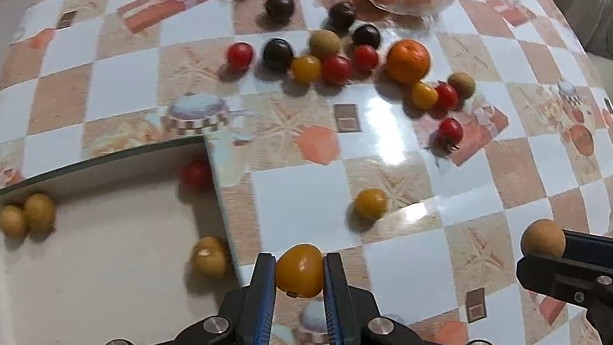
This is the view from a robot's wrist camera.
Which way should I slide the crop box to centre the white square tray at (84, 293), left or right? left
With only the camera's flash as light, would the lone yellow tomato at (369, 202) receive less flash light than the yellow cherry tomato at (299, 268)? yes
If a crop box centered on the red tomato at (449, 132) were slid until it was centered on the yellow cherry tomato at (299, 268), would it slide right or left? left
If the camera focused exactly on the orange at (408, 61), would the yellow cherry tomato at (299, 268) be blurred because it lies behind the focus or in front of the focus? in front of the focus
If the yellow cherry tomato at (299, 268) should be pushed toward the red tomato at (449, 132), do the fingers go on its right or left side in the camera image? left
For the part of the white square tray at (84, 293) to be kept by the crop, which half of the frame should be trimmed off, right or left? right
